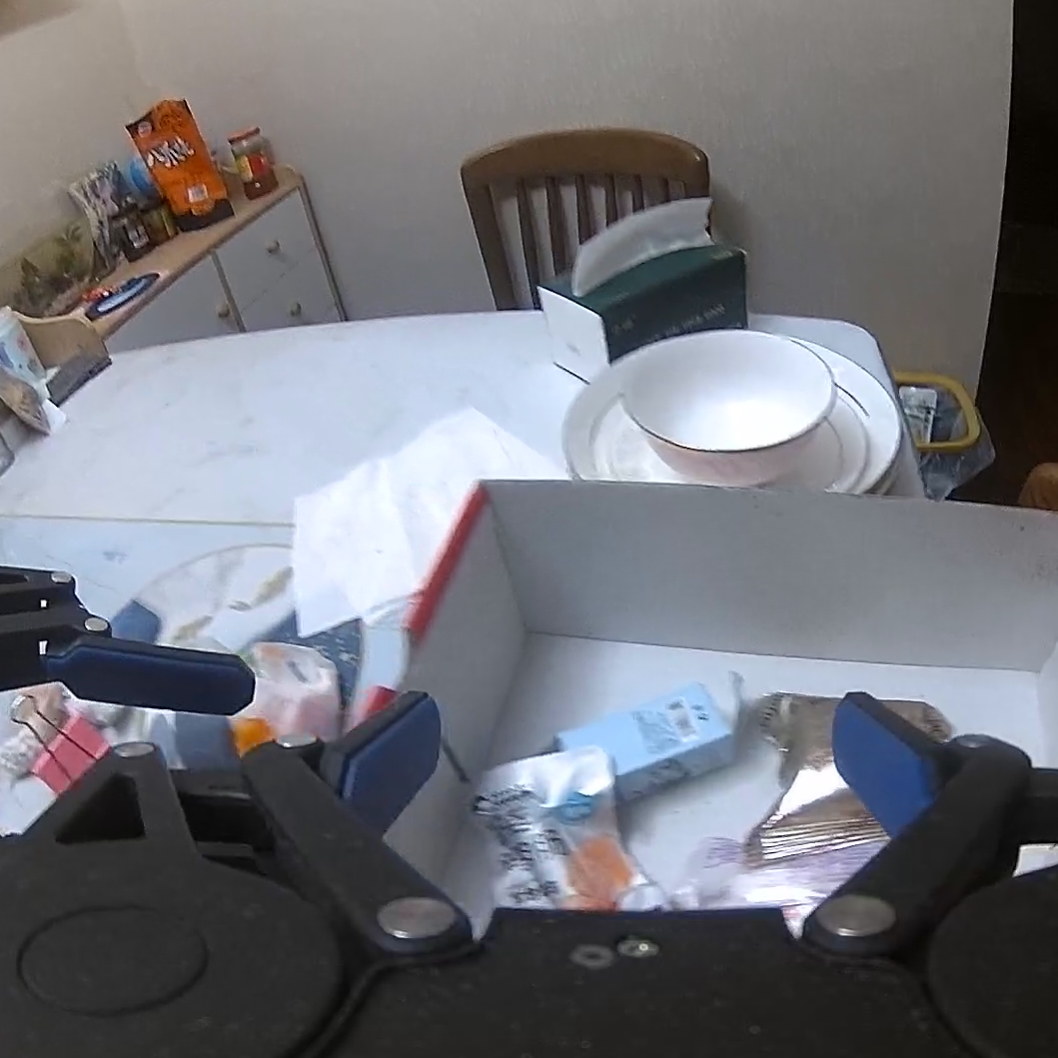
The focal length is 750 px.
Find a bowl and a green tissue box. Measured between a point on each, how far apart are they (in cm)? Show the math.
Bowl: at (730, 408), depth ≈ 43.0 cm
Green tissue box: at (685, 291), depth ≈ 55.0 cm
Offset in the image plane ≈ 11.3 cm
Depth offset = 55.0 − 43.0 = 12.0 cm
Straight-line distance = √(offset in the image plane² + depth offset²) = √(11.3² + 12.0²) = 16.5 cm
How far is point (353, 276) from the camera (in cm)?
139.5
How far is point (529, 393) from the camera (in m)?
0.581
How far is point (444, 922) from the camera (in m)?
0.054
